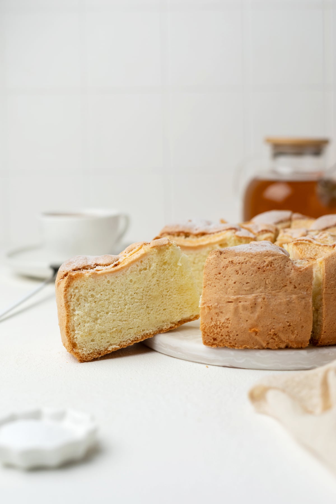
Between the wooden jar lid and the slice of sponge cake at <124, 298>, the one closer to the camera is the slice of sponge cake.
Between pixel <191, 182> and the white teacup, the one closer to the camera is the white teacup.
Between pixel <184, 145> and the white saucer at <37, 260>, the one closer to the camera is the white saucer at <37, 260>.
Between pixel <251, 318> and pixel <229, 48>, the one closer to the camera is pixel <251, 318>.
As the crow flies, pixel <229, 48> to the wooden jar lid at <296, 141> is 27 cm.
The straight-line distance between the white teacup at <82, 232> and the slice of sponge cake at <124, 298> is 28 cm.
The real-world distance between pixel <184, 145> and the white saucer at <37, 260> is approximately 35 cm.
